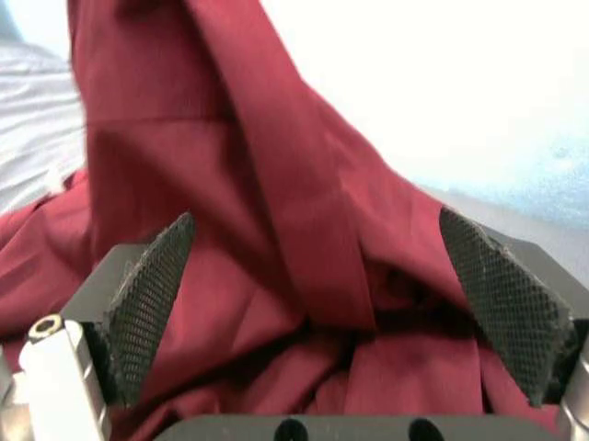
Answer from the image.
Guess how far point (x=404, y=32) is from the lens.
Approx. 45.1 cm.
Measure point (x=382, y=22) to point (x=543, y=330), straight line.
Approx. 46.7 cm.
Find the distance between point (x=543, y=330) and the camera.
Approx. 7.4 cm.
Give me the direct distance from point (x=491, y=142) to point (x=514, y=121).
Approx. 3.5 cm.
